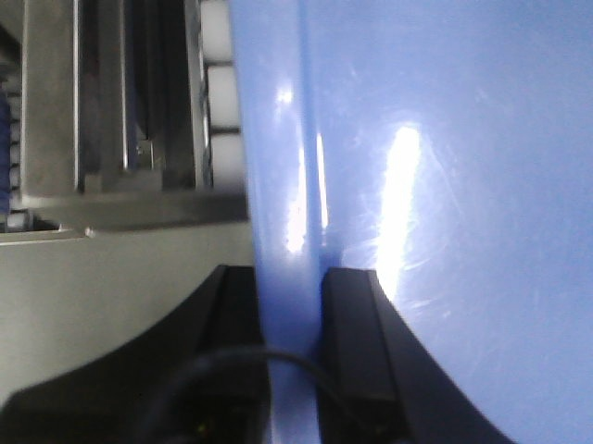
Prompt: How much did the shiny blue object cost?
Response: The photo doesn't show its price, so I can't tell.

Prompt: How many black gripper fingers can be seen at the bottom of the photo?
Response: There are two black gripper fingers.

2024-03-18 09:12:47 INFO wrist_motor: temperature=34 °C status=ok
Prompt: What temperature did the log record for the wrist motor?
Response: The log recorded a wrist motor temperature of 34 °C.

Prompt: distance between pixel (337,105) and the blue tray at (462,184)? Give it in metres.
Response: 0.051 m

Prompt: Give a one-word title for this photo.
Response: Gripping

